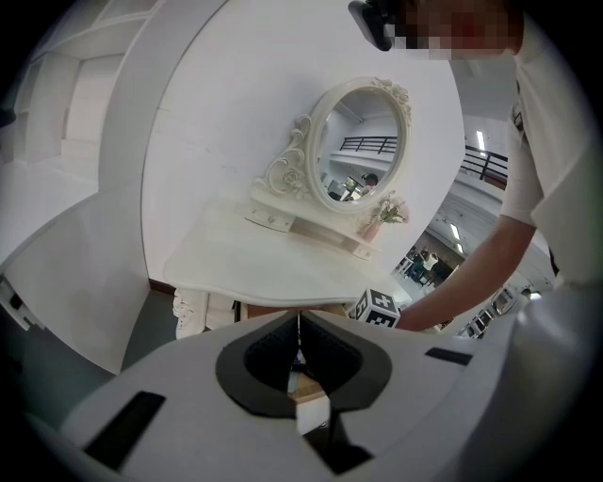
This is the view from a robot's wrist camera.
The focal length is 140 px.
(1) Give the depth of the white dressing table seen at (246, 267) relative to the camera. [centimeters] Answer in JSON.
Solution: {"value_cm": 30.2}
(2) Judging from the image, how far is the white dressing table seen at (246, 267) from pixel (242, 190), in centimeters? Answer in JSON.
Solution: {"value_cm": 37.1}
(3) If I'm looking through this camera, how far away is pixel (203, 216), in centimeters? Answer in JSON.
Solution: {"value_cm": 37.4}
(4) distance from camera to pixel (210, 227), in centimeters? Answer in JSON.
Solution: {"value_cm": 35.1}
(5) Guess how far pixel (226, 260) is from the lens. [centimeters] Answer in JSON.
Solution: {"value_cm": 29.0}
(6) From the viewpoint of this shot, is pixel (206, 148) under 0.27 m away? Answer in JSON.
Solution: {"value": false}
